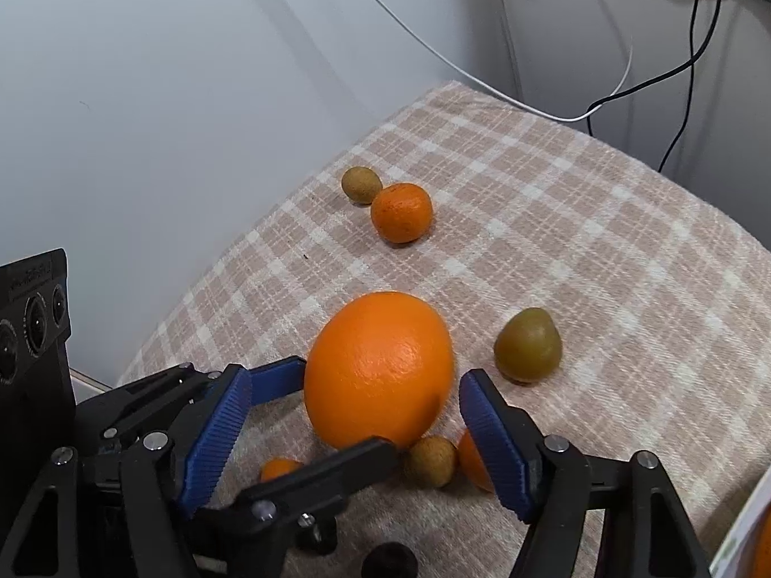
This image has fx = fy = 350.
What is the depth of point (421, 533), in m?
0.13
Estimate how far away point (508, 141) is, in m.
0.23
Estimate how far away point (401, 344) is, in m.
0.13
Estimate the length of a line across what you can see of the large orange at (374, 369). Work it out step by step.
True span ≈ 6.1 cm
Endpoints: (305, 371), (453, 368)
Span in the image = √((453 − 305)² + (371 − 368)²) = 148 px
